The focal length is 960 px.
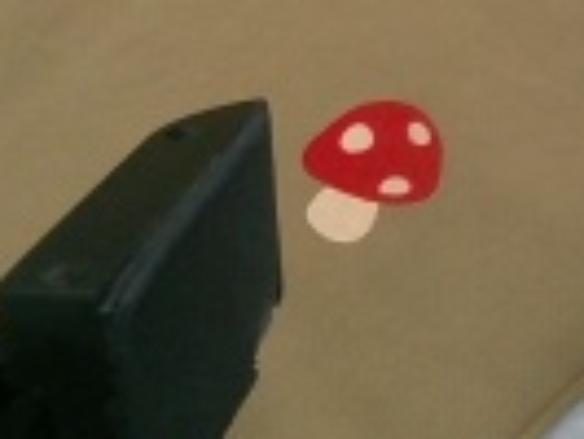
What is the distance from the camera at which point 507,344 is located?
5.75 inches

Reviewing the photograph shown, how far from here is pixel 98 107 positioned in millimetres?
180

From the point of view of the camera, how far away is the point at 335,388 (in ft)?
0.494

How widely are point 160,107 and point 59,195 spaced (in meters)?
0.022

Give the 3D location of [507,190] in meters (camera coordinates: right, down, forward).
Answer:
(0.035, -0.004, 0.156)

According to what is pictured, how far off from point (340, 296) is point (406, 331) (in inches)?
0.48

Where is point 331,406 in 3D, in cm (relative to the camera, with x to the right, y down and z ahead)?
(0.7, 2.8, 15.0)

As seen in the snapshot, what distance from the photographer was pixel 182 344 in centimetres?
8.1

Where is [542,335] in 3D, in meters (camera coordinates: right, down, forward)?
(0.038, 0.018, 0.145)

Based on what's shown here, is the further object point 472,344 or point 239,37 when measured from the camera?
point 239,37

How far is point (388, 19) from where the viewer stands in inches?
6.85

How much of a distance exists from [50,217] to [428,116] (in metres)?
0.064

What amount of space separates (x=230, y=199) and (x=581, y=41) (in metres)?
0.097

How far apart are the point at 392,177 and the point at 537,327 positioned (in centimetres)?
3.5

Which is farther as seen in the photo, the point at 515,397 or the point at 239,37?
the point at 239,37

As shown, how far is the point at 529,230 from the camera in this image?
152mm

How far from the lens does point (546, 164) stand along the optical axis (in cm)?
15.6

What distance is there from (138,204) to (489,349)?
79 mm

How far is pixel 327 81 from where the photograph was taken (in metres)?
0.171

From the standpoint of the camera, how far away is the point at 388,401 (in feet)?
0.484
